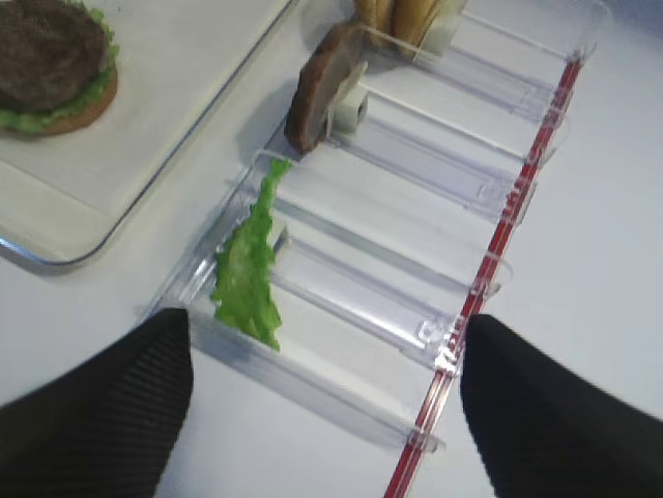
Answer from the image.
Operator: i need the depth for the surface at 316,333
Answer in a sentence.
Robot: Relative to the camera, the surface at 316,333 sits at a depth of 32.1 cm.
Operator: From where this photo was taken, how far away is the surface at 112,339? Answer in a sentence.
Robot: The range from the camera to the surface at 112,339 is 31.1 cm.
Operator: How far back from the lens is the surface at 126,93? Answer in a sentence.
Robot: The estimated depth of the surface at 126,93 from the camera is 37.9 cm.
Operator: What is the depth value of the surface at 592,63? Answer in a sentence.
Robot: The image puts the surface at 592,63 at a depth of 42.4 cm.
